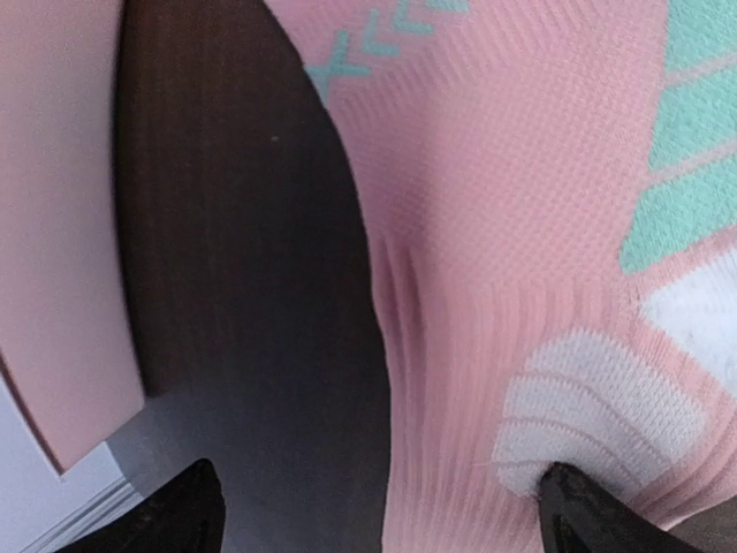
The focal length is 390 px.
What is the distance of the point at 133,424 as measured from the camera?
0.281 meters

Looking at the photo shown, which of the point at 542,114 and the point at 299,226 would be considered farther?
the point at 299,226

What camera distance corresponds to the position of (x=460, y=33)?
67mm

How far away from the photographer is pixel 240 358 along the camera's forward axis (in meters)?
0.144

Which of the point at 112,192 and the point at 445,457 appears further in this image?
the point at 112,192

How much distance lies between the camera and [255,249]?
11.7cm

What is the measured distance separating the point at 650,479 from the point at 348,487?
11.2 cm

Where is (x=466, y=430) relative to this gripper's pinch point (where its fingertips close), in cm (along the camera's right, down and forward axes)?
(2.2, -1.5, 0.3)

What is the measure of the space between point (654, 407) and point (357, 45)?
106mm

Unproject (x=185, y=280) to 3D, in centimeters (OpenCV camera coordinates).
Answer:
(-7.8, -0.3, 14.4)

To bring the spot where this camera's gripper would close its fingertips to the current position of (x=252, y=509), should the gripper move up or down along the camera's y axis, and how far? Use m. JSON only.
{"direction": "down", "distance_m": 0.087}

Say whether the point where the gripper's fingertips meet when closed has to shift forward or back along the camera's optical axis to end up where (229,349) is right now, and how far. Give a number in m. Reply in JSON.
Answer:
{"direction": "forward", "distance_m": 0.052}

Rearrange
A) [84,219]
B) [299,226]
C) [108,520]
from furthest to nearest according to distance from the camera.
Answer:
[108,520], [84,219], [299,226]

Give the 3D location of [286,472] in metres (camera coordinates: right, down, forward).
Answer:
(-0.043, 0.086, 0.163)

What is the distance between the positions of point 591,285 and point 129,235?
18.6cm

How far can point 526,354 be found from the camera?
8.1cm

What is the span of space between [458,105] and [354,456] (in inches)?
4.66

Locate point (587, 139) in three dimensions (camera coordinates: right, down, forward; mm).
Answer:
(40, -28, 63)

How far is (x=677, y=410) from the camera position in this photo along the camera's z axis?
0.212ft

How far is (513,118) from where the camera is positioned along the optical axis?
69mm

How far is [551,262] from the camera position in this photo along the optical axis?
0.073m

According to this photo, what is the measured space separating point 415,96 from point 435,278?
4.1cm

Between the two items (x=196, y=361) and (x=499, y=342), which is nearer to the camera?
(x=499, y=342)

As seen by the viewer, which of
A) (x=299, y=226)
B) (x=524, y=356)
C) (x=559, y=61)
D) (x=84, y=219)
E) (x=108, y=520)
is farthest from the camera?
(x=108, y=520)

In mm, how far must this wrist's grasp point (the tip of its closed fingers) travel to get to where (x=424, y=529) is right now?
55

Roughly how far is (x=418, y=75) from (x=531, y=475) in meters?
0.103

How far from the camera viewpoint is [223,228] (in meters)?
0.121
